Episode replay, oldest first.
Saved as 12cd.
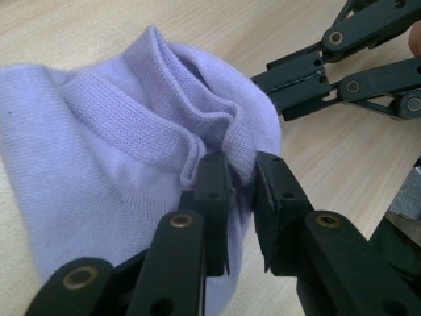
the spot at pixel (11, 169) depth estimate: 3.7 inches.
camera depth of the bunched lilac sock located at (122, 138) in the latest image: 3.7 inches.
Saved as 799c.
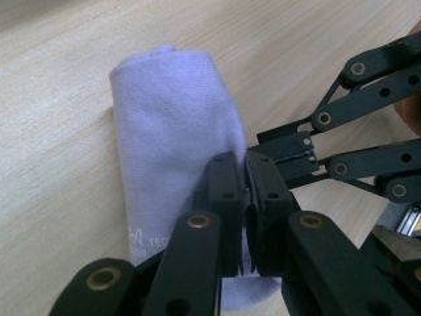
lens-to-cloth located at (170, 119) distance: 4.1 inches.
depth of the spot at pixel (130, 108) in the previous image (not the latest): 3.6 inches.
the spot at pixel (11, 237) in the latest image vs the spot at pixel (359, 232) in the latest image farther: The spot at pixel (359, 232) in the latest image.
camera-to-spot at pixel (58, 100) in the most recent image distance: 4.6 inches.
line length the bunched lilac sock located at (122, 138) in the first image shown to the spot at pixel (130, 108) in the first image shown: 0.4 inches.
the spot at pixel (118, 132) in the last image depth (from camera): 4.1 inches.
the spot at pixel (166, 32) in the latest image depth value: 5.5 inches.
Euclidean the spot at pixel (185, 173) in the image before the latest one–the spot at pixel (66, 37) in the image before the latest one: 3.0 inches.
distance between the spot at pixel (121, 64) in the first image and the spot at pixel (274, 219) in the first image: 3.2 inches.
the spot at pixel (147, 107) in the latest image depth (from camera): 4.0 inches.
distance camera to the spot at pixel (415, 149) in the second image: 4.1 inches.
